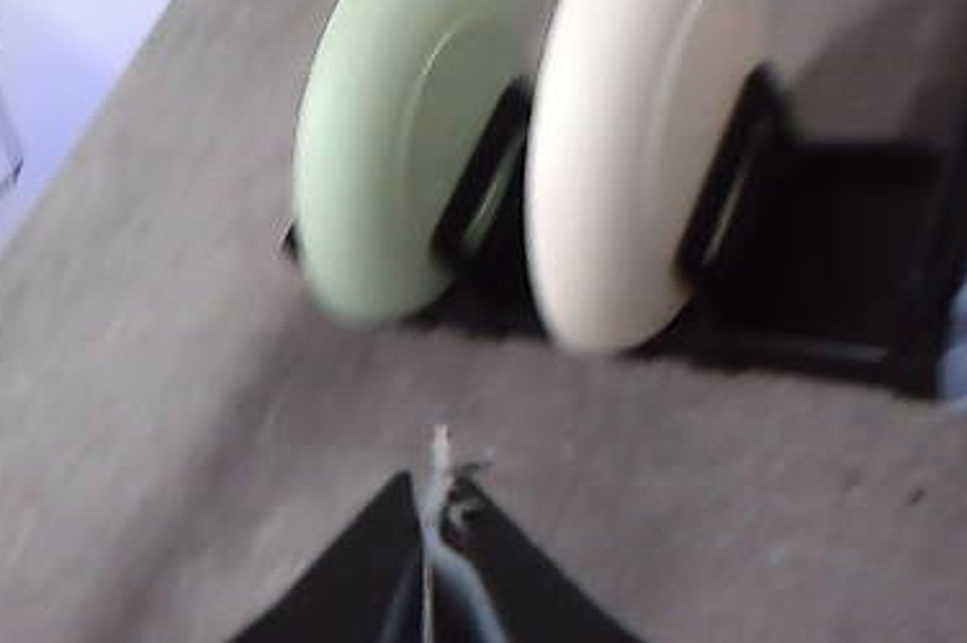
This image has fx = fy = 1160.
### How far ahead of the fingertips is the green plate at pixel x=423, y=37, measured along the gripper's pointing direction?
~39.1 cm

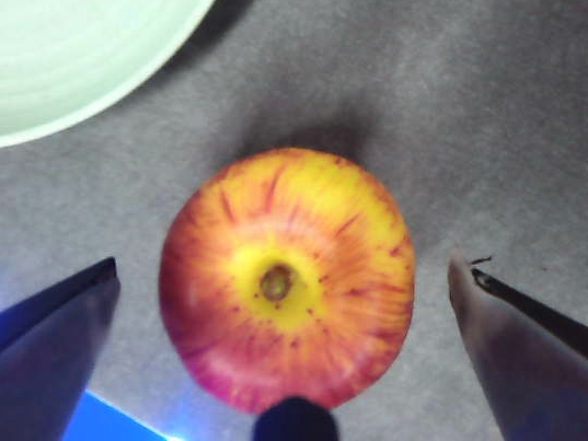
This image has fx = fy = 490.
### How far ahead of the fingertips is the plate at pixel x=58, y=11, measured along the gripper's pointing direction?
~6.4 cm

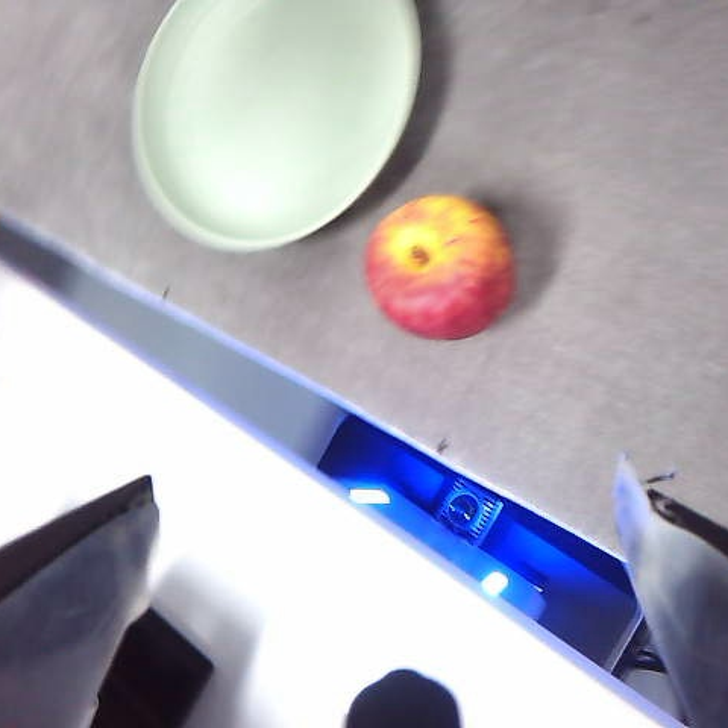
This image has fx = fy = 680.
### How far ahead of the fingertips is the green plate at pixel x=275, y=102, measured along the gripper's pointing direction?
~36.0 cm

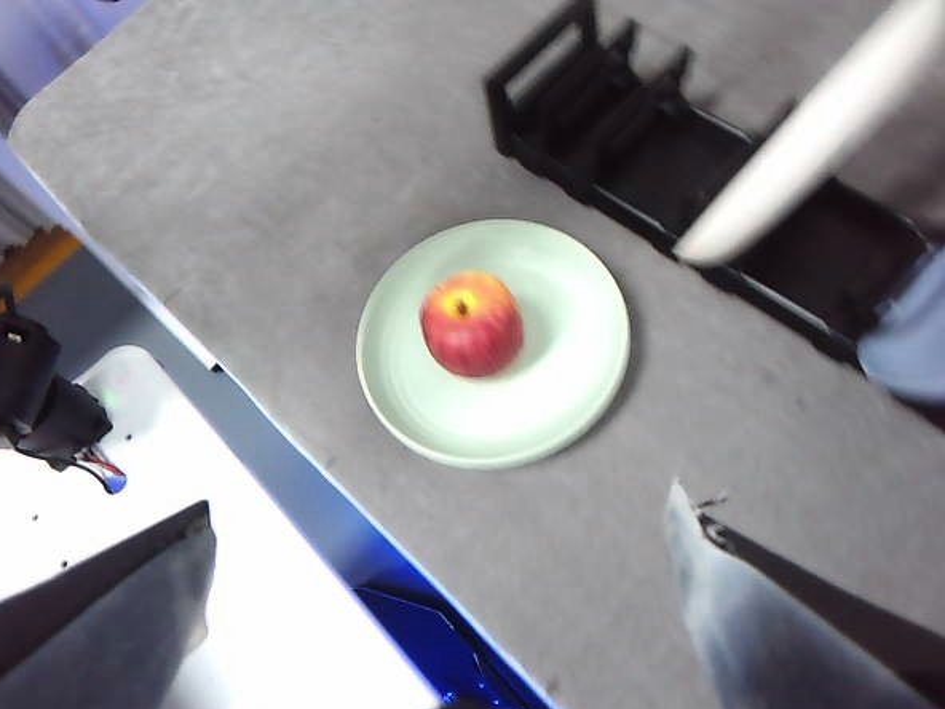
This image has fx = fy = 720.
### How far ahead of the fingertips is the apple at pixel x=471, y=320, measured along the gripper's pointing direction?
~34.9 cm

